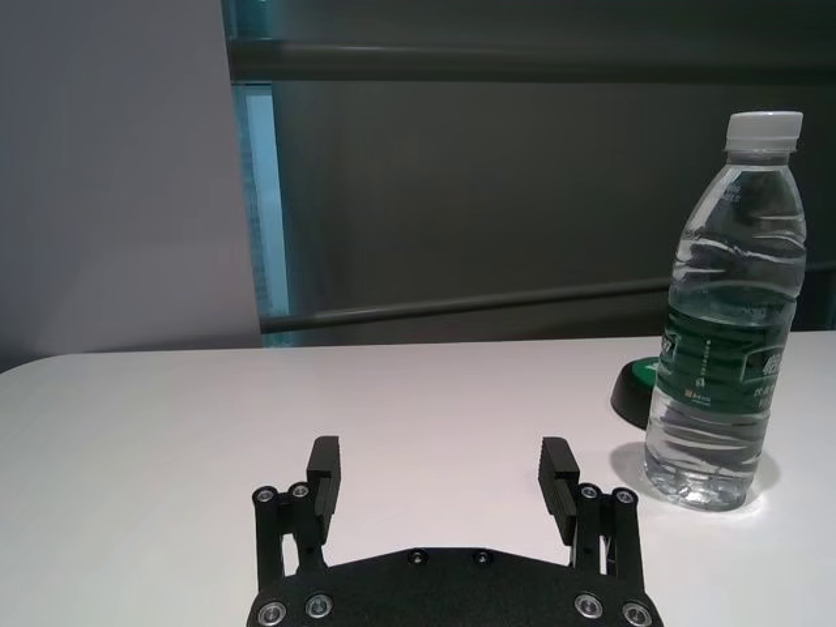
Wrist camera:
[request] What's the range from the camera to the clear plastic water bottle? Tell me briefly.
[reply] I'd estimate 0.26 m.
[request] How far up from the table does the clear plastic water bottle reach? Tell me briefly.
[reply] Its top is 0.22 m up.
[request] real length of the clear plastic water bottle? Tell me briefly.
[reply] Around 0.22 m long.
